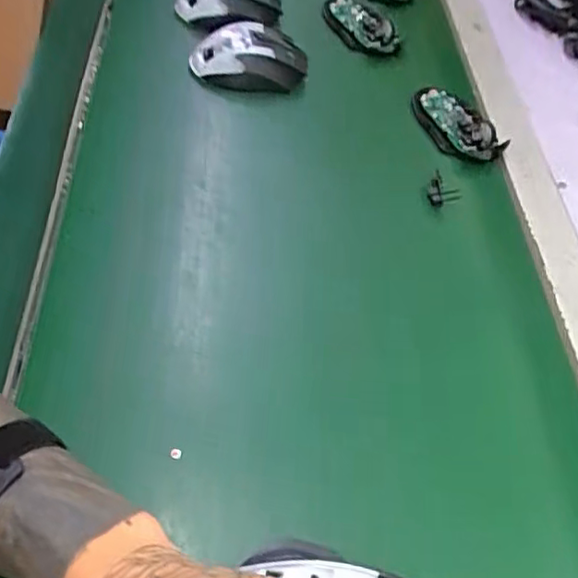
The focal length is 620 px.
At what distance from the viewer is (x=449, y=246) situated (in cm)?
76.9

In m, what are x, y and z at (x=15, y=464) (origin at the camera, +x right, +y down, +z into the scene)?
(-0.125, 0.080, 0.282)

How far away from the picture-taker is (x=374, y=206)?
28.81 inches

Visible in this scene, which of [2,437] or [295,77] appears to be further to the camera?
[295,77]

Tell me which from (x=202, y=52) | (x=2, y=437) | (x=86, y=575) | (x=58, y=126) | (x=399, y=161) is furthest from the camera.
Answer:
(x=399, y=161)

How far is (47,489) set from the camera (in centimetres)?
28.0

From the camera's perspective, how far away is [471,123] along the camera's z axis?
0.643 metres

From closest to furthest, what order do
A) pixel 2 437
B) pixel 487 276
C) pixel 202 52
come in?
pixel 2 437, pixel 202 52, pixel 487 276

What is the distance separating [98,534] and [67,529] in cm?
1.3

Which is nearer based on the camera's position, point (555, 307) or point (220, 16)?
point (555, 307)

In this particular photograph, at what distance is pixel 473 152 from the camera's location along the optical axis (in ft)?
2.030

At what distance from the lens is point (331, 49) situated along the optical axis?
0.689m

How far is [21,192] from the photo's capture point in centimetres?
49.2

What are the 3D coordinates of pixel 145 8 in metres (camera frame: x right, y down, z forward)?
(-0.153, -0.298, 0.659)

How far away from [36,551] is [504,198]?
56.5 centimetres

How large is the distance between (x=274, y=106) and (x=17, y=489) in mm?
479

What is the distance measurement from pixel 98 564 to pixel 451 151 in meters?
0.509

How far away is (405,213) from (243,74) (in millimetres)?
253

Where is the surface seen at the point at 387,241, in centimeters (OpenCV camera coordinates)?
(12.3, -6.0, 77.8)

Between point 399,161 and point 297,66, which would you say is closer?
point 297,66

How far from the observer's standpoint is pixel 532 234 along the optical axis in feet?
1.822

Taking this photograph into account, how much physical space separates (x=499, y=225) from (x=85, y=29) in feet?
1.572

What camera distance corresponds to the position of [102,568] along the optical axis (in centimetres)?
25.6
